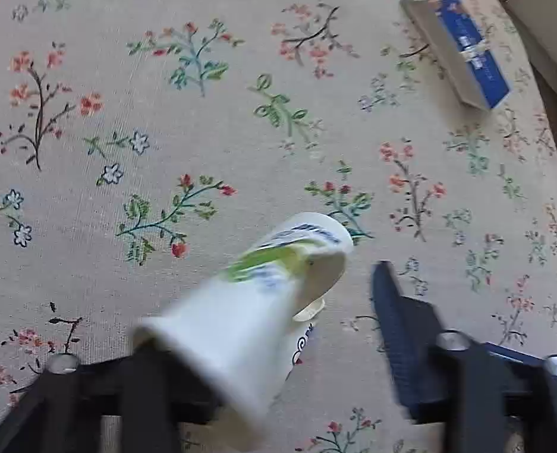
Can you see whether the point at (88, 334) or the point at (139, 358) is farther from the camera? point at (88, 334)
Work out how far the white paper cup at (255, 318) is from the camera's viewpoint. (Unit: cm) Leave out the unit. 8.8
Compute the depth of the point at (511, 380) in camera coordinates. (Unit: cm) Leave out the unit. 6.7
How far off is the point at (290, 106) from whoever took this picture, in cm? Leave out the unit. 18.4
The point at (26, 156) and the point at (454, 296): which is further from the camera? point at (454, 296)
